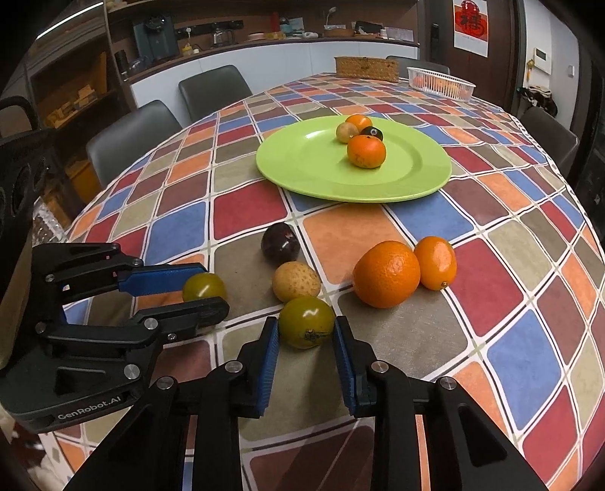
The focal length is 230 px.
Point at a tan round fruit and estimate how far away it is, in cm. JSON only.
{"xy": [296, 281], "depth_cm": 12.7}
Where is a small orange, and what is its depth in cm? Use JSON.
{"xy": [435, 262], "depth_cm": 12.2}
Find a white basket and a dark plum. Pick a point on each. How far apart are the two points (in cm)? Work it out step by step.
White basket: at (441, 82), depth ≈ 50.1 cm
Dark plum: at (281, 243), depth ≈ 15.0 cm
Difference in the image plane ≈ 74.0 cm
Depth difference = 50.1 - 15.0 = 35.1 cm
Straight-line distance = sqrt(difference in the image plane^2 + depth difference^2) = sqrt(74.0^2 + 35.1^2) = 81.9 cm
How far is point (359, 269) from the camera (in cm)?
12.2
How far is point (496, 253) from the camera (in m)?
0.148
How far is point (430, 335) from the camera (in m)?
0.119
